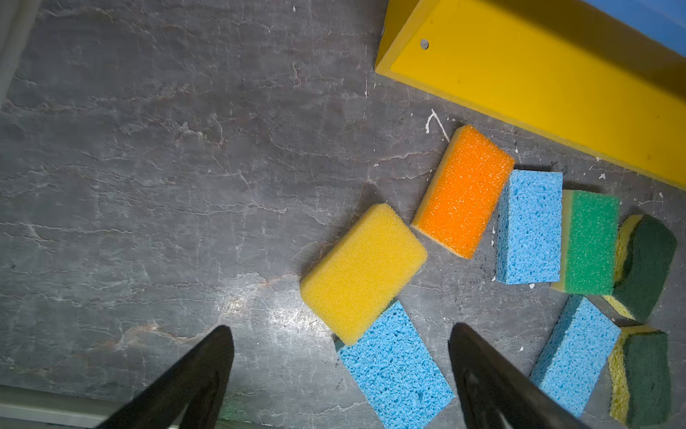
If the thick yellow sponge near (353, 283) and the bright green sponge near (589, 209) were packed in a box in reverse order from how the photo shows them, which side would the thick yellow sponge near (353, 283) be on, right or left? right
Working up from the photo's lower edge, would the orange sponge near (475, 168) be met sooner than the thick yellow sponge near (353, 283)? no
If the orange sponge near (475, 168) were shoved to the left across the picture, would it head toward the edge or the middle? the middle
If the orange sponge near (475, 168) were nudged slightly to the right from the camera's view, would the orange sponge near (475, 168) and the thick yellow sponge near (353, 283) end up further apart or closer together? further apart
